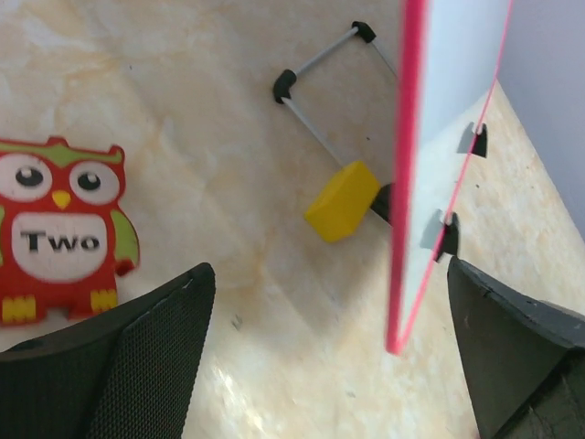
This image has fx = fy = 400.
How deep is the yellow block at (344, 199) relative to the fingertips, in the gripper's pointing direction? 8.4 cm
